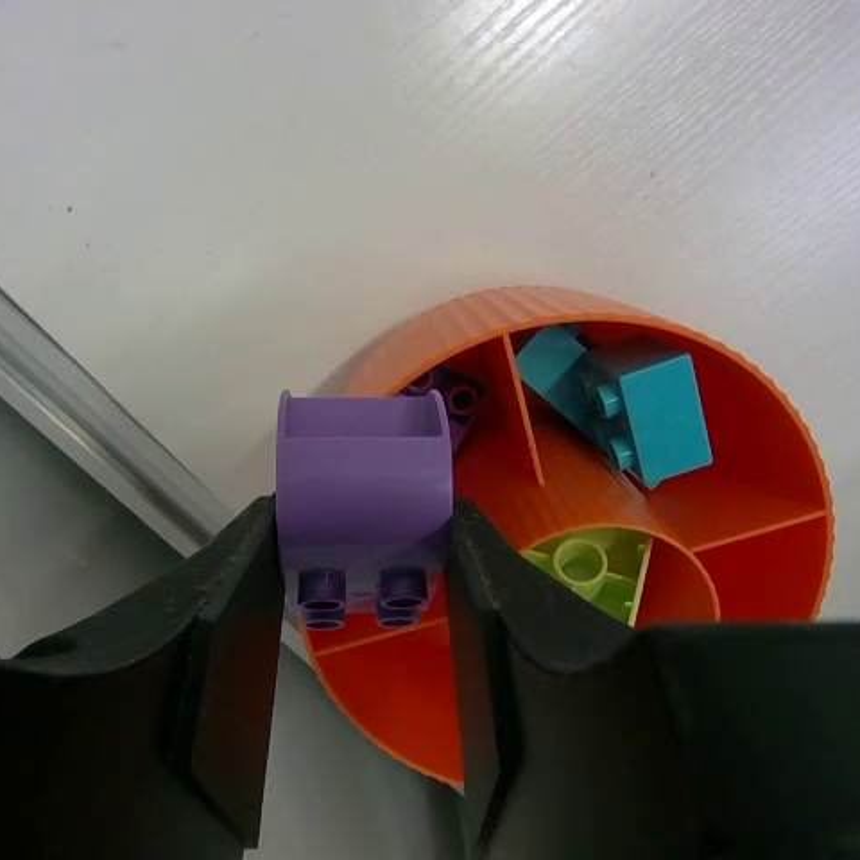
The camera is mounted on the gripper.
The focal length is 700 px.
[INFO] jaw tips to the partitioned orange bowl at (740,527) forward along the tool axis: 1.9 centimetres
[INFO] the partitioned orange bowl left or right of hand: Right
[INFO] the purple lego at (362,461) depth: 13.3 centimetres
